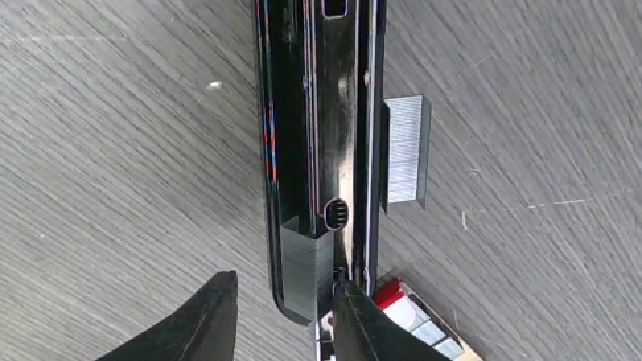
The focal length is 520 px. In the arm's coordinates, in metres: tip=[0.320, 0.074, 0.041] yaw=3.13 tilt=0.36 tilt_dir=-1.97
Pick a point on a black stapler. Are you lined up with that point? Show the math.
Black stapler: pixel (345, 152)
Going straight down, the gripper lands at: (282, 286)
Offset right in the image ≈ 0.016 m
Offset up in the image ≈ 0.040 m
Image right, in the arm's axes = (cos(yaw), sin(yaw)) = (cos(3.13), sin(3.13)) = (-1.000, 0.012)
Image up, in the arm's axes = (-sin(yaw), cos(yaw)) = (-0.012, -1.000)
Move = offset right × image right + offset up × image up = 0.016 × (-1.000, 0.012) + 0.040 × (-0.012, -1.000) = (-0.016, -0.040) m
Goal = tip + move = (0.320, 0.074) + (-0.016, -0.040) = (0.304, 0.034) m
Length of the move = √((-0.016)² + (-0.040)²) = 0.043 m
Lined up (within 0.02 m)? 0.043 ≥ 0.02, so no
